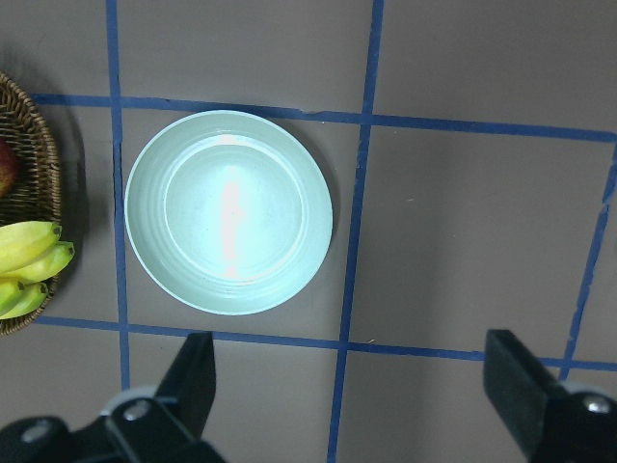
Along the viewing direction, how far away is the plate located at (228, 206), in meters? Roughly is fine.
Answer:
~0.44 m
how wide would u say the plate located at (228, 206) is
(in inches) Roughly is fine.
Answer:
~8 in
